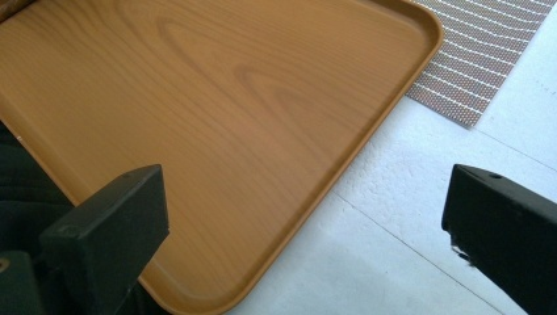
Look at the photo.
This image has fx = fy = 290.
Operator: How far from the camera would you say the surface at (539, 201) is (metres)?
Robot: The surface at (539, 201) is at a depth of 0.065 meters.
Operator: Tell me the distance from the camera to the surface at (280, 53). Measure in metres.
Robot: In camera coordinates, the surface at (280, 53) has a depth of 0.223 meters.
Operator: Give me the depth of the surface at (91, 299). Measure in metres.
Robot: The surface at (91, 299) has a depth from the camera of 0.060 meters.
Operator: What distance is the surface at (422, 215) from the camera at (metres)?
Robot: The surface at (422, 215) lies at roughly 0.165 meters from the camera.
Operator: Estimate depth: the surface at (489, 247). Measure in metres.
Robot: Relative to the camera, the surface at (489, 247) sits at a depth of 0.073 meters.
Operator: I'd like the distance from the camera to the surface at (363, 58). Measure in metres.
Robot: The image puts the surface at (363, 58) at a depth of 0.213 meters.
Operator: Checking: how far is the surface at (414, 268) from my camera right now (metres)?
Robot: Looking through the camera, the surface at (414, 268) is about 0.154 meters away.
